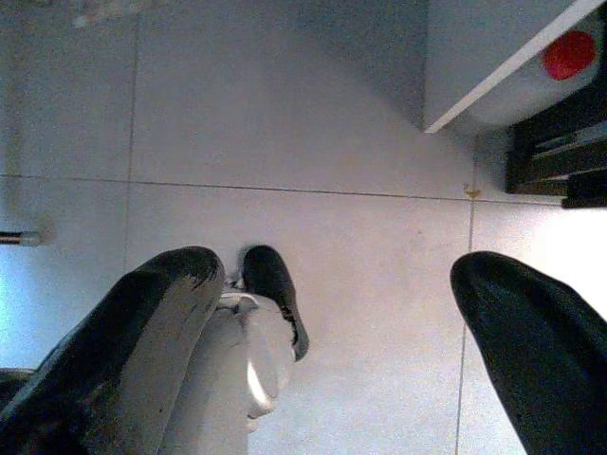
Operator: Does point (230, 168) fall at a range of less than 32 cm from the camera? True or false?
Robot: false
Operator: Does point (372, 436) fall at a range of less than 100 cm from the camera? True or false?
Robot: true
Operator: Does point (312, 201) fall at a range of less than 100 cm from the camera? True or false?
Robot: true
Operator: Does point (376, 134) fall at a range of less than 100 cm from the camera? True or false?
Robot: true
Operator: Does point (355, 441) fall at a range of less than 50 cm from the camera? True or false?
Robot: false
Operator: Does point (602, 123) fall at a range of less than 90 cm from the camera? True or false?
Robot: true
